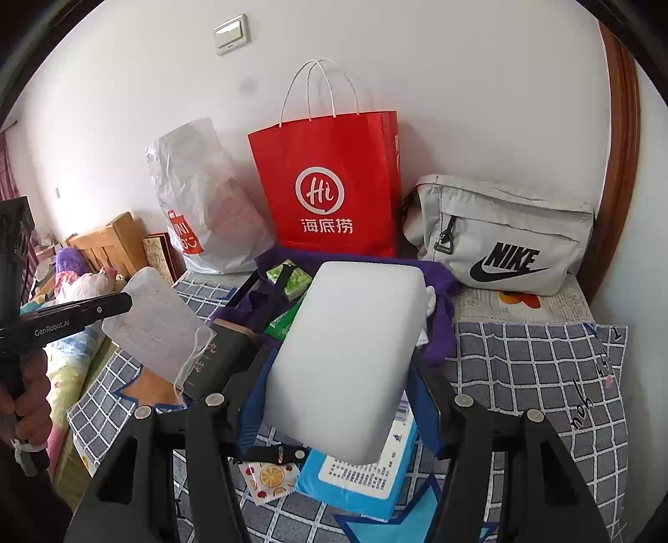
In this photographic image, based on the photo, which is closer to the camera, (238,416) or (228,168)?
(238,416)

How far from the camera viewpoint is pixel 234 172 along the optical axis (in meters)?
0.537

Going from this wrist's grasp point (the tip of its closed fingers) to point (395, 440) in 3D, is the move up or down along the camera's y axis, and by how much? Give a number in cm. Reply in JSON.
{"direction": "down", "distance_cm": 10.3}

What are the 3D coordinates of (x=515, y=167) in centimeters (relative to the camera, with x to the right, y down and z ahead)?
(33.5, -22.3, 36.8)

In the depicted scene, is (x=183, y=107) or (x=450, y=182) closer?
(x=450, y=182)

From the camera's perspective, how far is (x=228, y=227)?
44.4 centimetres

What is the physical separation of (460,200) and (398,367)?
0.340 meters

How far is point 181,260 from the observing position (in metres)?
0.833

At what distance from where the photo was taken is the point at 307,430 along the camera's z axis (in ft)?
0.278

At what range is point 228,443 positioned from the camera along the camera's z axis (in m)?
0.058

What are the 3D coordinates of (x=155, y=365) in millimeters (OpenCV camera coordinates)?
(-182, 80, 198)

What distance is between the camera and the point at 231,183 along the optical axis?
1.502 ft

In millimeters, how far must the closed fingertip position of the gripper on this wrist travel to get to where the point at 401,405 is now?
135

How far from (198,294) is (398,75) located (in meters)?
0.578

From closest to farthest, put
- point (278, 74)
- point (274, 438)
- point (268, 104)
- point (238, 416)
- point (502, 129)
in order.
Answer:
point (238, 416), point (274, 438), point (502, 129), point (278, 74), point (268, 104)

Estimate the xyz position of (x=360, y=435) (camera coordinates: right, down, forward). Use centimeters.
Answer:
(0.7, 5.4, 8.1)

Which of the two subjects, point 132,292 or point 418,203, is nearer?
point 132,292

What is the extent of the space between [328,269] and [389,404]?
68 millimetres

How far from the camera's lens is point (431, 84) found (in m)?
0.326

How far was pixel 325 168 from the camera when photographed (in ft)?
1.213

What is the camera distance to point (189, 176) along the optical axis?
0.364 metres

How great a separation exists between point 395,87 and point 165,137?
40.4 cm

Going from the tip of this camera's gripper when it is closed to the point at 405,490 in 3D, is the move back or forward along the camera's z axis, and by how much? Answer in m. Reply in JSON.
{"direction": "forward", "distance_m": 0.066}

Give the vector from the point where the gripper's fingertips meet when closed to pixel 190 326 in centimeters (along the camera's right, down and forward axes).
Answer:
(-15.0, 0.6, 9.6)

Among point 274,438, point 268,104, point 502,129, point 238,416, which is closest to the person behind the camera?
point 238,416

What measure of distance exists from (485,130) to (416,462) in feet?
1.702

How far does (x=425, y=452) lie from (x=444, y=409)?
0.219 meters
